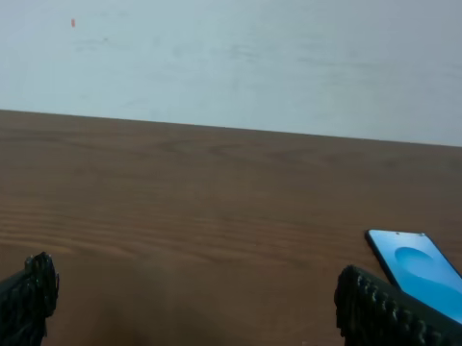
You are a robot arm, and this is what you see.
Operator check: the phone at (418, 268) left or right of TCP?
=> right
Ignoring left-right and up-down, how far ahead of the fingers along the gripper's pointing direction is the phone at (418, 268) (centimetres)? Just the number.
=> 18
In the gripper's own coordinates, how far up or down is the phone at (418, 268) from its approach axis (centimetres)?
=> 16 down
